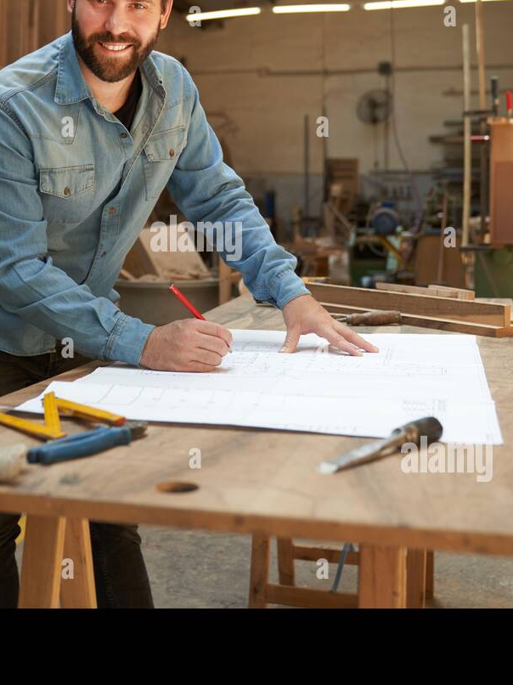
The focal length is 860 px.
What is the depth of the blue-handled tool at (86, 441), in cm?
99.0
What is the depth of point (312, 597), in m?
2.262
